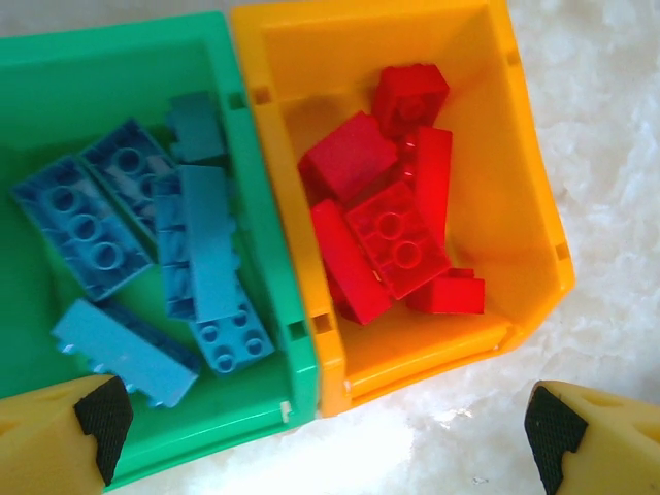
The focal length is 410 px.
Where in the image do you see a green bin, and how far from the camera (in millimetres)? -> (62, 62), 141 mm
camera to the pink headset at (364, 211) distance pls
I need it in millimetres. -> no pink headset visible
